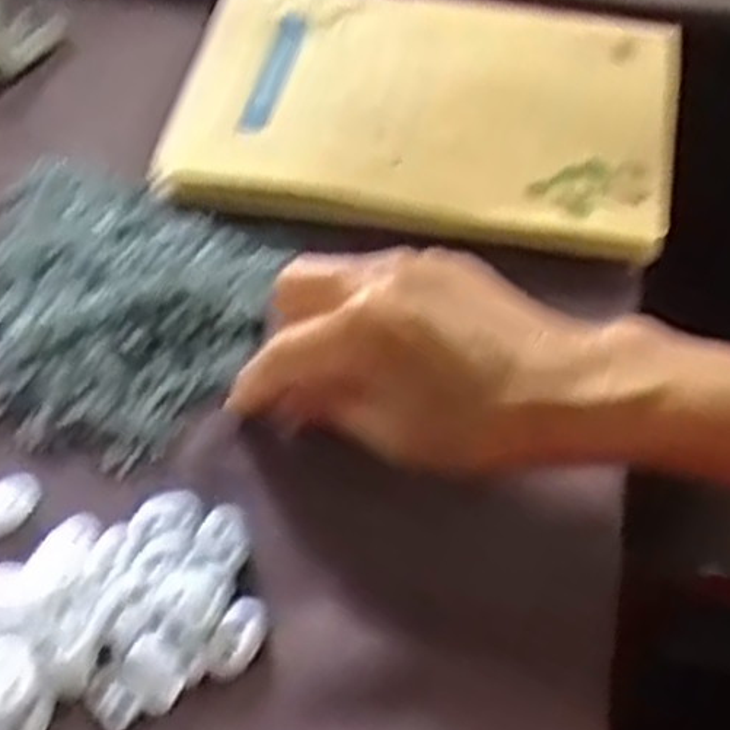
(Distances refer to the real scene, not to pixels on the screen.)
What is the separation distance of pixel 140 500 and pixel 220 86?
19.2 centimetres

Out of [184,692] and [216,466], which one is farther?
[216,466]

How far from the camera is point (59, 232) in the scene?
0.458 metres

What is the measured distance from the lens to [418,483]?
38.4 centimetres

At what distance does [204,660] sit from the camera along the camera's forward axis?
0.354 meters

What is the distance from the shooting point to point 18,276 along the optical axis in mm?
449

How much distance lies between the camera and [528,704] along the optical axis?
0.346m

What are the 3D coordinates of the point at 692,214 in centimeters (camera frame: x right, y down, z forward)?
(21.6, -9.9, 73.7)

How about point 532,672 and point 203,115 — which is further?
point 203,115

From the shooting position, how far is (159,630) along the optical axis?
1.168 ft

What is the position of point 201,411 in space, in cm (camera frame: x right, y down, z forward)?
(-6.0, 1.7, 41.8)

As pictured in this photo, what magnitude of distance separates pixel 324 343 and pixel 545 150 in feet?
0.544

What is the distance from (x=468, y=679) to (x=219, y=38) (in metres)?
0.301

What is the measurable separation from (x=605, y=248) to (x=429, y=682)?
191mm

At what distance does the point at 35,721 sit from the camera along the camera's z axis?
1.125 feet

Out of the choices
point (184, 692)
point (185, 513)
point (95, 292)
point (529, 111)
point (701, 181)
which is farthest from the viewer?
point (701, 181)

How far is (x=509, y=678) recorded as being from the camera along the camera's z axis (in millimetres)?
352

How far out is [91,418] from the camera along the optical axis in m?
0.413

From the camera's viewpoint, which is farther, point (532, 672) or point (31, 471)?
point (31, 471)

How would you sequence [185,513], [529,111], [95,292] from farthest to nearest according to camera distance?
[529,111]
[95,292]
[185,513]

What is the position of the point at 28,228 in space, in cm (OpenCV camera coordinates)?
(-13.5, -5.5, 46.3)

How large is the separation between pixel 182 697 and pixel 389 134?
0.247 metres

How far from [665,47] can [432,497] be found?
256 millimetres
